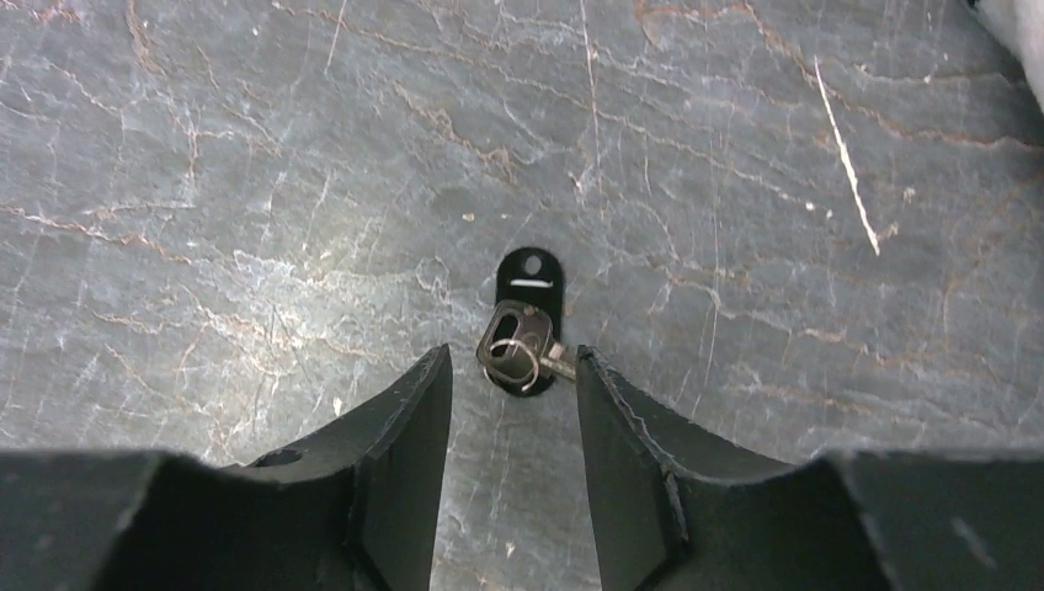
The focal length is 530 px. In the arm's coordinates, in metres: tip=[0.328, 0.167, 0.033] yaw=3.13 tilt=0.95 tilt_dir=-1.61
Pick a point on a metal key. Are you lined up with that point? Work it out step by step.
Metal key: pixel (520, 353)
Spot straight below the gripper: (512, 354)
Error right in the image: about 0.002 m
Error up in the image: about 0.000 m
Image right, in the arm's axes = (cos(yaw), sin(yaw)) = (cos(3.13), sin(3.13)) = (-1.000, 0.012)
Image up, in the arm's axes = (-sin(yaw), cos(yaw)) = (-0.012, -1.000)
Move = error right * image right + error up * image up = 0.002 * (-1.000, 0.012) + 0.000 * (-0.012, -1.000) = (-0.002, 0.000) m
Goal = tip + move = (0.328, 0.167) + (-0.002, 0.000) = (0.326, 0.167) m
Length of the move = sqrt((-0.002)^2 + 0.000^2) = 0.002 m
Lined up (within 0.02 m)? 0.002 < 0.02, so yes
